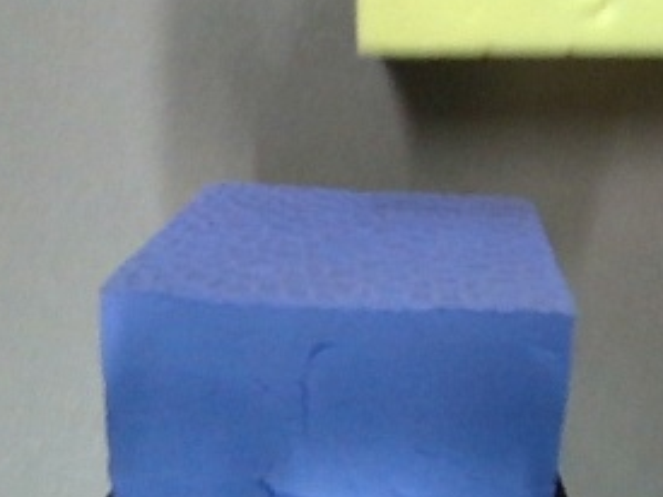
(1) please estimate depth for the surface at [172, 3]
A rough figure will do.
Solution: Around 0.19 m
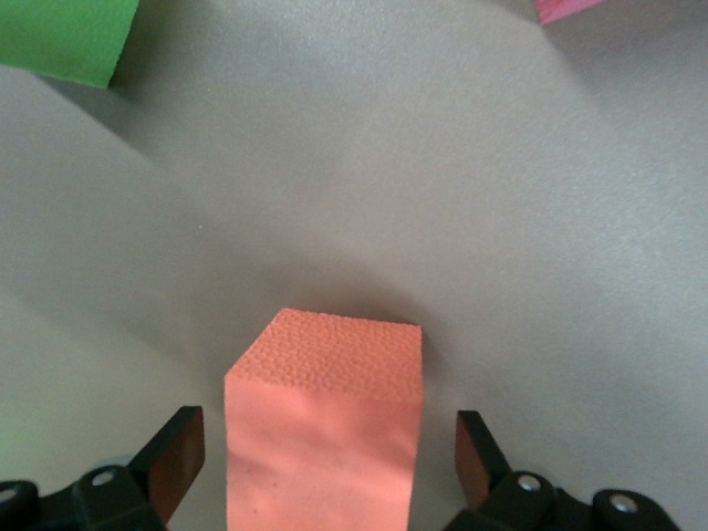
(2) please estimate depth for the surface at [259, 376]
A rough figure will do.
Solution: Around 0.13 m
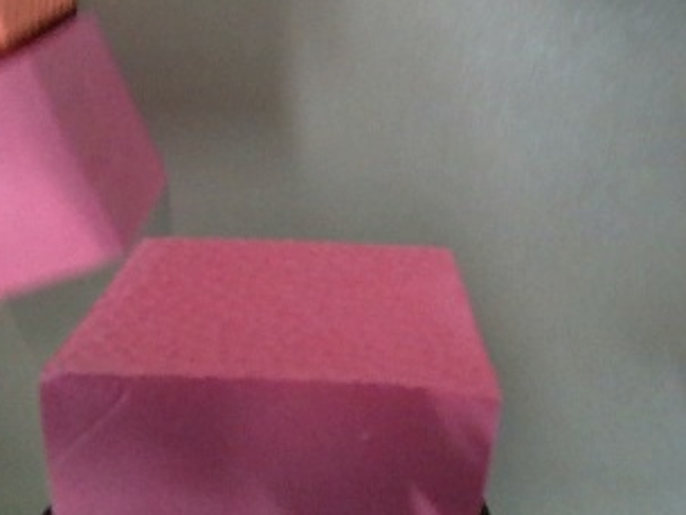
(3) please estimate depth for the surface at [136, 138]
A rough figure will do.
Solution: Around 0.27 m
